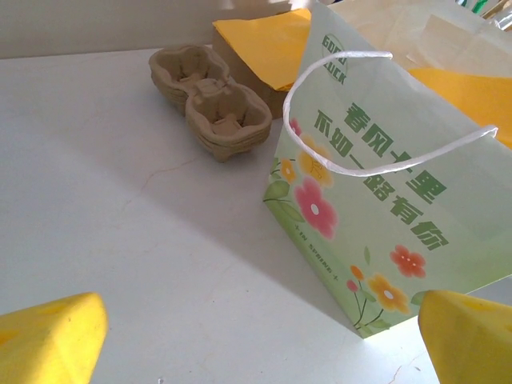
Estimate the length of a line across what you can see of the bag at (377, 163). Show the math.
True size ≈ 20.8 cm
Edges: (302, 59), (470, 290)
Size in pixels = √((470 - 302)² + (290 - 59)²) = 286 px
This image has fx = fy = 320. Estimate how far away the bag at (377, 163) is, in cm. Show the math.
Depth = focal length × true size / size in pixels = 320 × 20.8 / 286 = 23.3 cm
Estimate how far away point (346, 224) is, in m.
0.289
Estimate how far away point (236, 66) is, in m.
0.537
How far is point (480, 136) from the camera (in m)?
0.159
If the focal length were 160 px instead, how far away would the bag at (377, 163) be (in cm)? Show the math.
Depth = focal length × true size / size in pixels = 160 × 20.8 / 286 = 11.6 cm
